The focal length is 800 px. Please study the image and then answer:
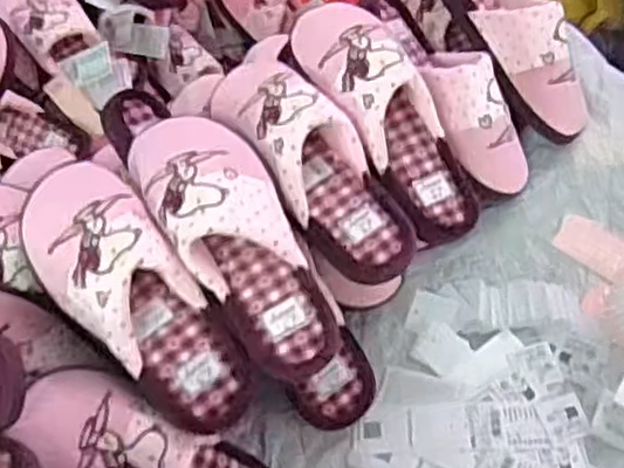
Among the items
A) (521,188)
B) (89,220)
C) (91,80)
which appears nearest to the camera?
(89,220)

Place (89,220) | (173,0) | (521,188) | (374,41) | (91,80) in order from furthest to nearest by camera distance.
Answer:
(173,0) > (91,80) > (521,188) > (374,41) > (89,220)

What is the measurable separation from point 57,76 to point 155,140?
0.465m

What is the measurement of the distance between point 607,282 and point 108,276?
46.2 centimetres

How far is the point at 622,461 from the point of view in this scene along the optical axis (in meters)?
0.688

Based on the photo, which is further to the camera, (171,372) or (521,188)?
(521,188)

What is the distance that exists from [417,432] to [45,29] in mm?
715

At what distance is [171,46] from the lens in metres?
1.200

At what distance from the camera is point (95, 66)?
1067 mm

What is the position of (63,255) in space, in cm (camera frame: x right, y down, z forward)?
(-18.9, 1.6, 61.3)

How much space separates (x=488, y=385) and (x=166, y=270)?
323 millimetres

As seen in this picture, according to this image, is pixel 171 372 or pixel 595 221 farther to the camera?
pixel 595 221

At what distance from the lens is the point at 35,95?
1.067 m

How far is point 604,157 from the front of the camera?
829mm

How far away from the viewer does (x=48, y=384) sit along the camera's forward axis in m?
0.613

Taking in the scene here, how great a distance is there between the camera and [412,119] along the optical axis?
2.362ft

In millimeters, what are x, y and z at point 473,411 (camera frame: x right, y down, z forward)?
(146, 160, 723)

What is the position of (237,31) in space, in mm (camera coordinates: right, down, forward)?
(-125, -339, 1342)

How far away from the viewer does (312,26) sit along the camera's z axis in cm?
72.7

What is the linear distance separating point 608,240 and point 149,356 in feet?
1.491

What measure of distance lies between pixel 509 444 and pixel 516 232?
0.215 meters

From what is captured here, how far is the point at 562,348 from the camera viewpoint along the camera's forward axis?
740 mm

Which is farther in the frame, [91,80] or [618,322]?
[91,80]
